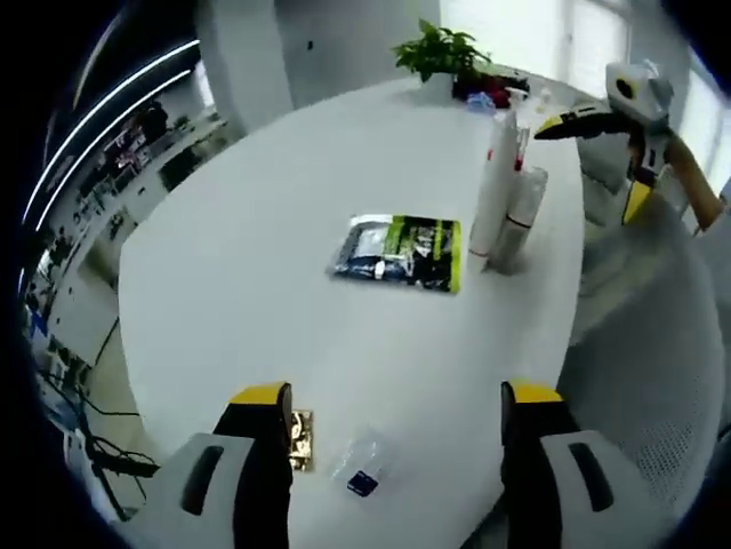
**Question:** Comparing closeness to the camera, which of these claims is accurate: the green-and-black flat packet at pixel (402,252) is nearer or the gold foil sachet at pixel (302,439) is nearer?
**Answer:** The gold foil sachet is nearer.

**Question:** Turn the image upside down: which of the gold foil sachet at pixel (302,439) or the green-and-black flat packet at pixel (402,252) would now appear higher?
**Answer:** The gold foil sachet.

